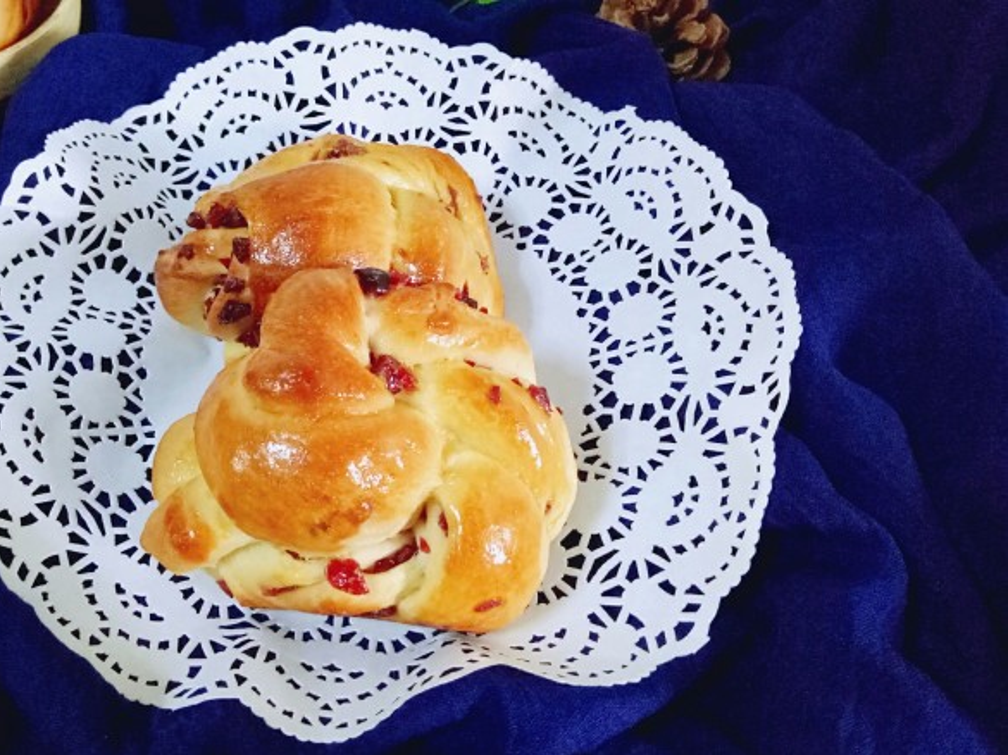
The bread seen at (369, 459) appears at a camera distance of 0.38 meters.
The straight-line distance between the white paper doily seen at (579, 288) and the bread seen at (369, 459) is 0.12 meters.
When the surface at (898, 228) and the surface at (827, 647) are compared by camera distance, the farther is the surface at (898, 228).
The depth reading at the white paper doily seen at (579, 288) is 0.47 meters.
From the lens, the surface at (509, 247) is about 0.49 meters away.
